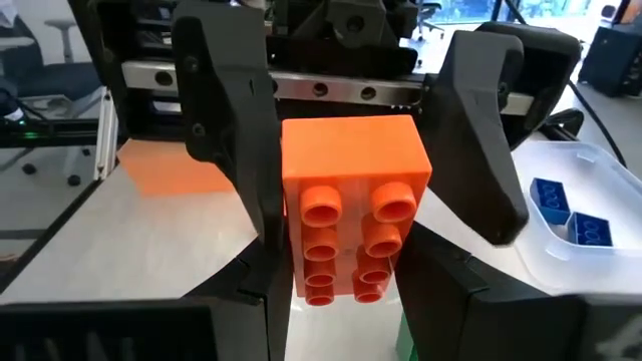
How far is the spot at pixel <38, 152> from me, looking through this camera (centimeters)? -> 224.8 centimeters.
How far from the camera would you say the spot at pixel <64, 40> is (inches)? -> 82.9 inches.
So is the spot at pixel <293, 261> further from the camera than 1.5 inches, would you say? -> Yes.
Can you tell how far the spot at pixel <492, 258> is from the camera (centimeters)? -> 34.3 centimeters.
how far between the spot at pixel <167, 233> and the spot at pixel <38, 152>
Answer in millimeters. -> 2573 millimeters.
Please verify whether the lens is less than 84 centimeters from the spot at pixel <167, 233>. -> Yes.
